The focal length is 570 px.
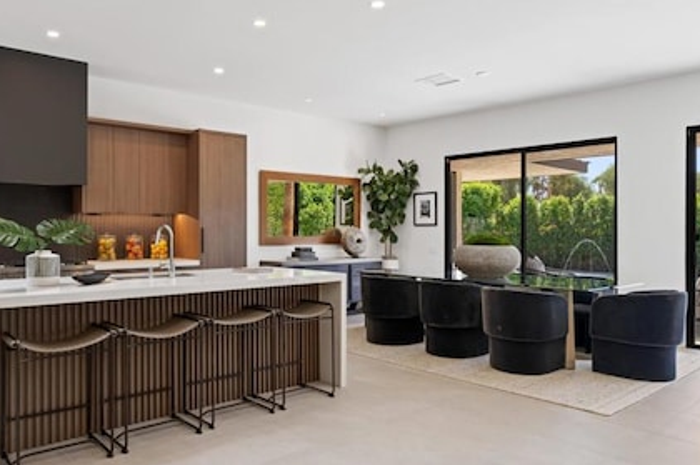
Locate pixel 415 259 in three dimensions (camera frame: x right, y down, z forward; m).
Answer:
(1.03, 0.43, 9.33)

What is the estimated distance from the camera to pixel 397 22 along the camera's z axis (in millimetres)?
4902

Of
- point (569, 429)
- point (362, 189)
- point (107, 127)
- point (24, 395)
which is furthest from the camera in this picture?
point (362, 189)

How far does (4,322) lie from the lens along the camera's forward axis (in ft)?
10.0

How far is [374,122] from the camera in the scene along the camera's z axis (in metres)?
9.36

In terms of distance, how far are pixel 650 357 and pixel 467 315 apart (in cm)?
153

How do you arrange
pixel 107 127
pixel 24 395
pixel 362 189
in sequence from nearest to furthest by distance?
pixel 24 395, pixel 107 127, pixel 362 189

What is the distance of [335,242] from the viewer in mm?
9078

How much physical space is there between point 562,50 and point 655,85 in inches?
71.9

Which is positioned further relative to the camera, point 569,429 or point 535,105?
point 535,105

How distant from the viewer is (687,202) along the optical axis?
6.68m

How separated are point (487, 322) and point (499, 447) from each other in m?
1.91

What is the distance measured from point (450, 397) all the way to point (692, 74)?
15.6 ft

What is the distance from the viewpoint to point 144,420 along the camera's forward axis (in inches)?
145

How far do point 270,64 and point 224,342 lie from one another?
3.19 meters

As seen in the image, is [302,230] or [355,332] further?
[302,230]

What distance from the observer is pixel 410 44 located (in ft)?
18.0

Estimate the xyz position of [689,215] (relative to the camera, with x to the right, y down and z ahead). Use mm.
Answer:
(3693, -182, 6678)

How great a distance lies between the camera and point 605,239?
24.4ft

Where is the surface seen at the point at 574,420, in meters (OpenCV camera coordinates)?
(1.49, 1.27, 4.01)

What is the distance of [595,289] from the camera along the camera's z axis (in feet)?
18.0

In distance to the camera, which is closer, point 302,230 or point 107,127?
point 107,127

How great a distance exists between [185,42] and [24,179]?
2.06 metres
